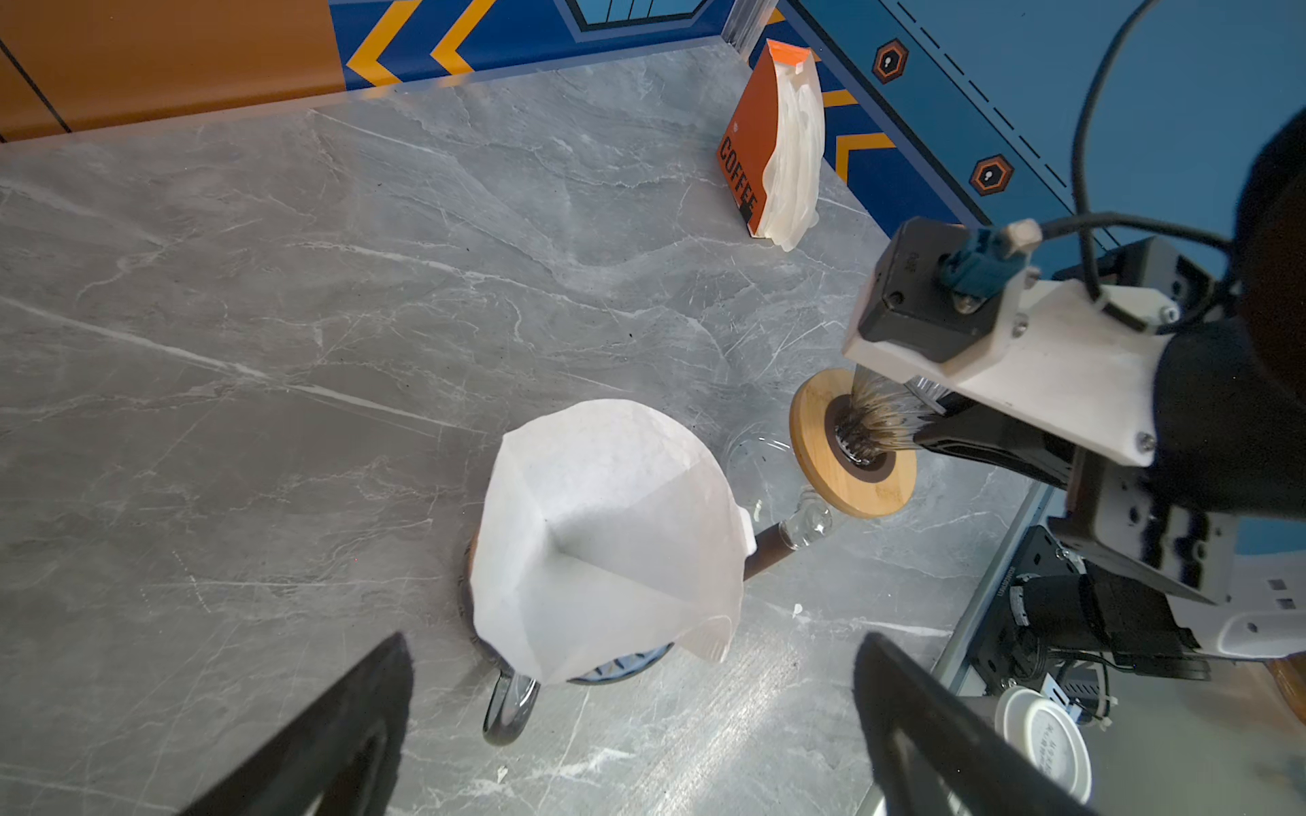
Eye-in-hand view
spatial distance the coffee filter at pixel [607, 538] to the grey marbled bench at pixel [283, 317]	11.4 inches
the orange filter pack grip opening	4.7 inches
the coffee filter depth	9.2 inches
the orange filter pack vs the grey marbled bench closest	the grey marbled bench
